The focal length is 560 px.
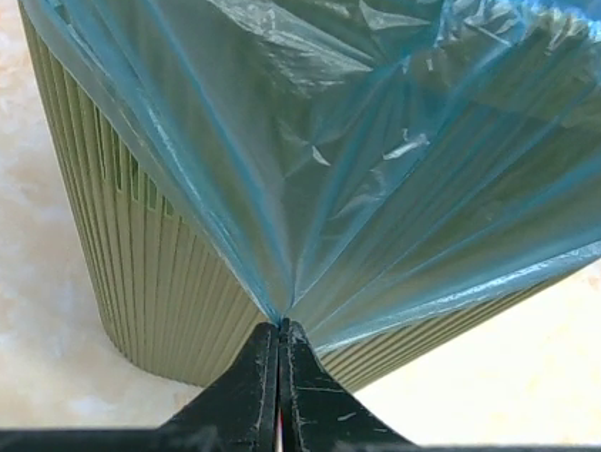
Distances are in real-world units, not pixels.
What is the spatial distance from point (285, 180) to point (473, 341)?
1.123ft

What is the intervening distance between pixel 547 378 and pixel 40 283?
1.206 feet

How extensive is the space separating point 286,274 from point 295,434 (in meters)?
0.051

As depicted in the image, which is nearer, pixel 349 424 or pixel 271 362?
pixel 349 424

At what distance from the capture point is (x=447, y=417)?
1.238 feet

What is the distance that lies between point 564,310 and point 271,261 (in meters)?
0.405

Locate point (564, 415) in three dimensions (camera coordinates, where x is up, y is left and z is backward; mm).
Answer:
(-139, -193, -403)

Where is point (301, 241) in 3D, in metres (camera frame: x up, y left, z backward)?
(-0.004, 0.000, -0.121)

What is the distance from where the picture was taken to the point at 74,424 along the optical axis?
1.016 ft

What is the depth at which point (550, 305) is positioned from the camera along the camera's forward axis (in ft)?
1.491

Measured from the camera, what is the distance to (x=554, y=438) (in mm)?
391

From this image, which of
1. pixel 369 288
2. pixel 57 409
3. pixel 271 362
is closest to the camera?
pixel 271 362

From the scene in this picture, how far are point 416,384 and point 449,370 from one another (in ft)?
0.098

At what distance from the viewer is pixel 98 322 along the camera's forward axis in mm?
345

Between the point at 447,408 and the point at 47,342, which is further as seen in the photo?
the point at 447,408

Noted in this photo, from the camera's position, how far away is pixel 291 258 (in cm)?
12.2

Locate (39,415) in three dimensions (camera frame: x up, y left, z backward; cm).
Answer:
(-10.9, 15.1, -30.7)

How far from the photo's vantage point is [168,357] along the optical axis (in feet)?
0.939

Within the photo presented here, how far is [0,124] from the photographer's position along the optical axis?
1.324 ft

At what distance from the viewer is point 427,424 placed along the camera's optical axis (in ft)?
1.216

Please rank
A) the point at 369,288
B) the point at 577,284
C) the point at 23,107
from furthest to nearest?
the point at 577,284 → the point at 23,107 → the point at 369,288

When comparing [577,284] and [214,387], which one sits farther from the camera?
[577,284]
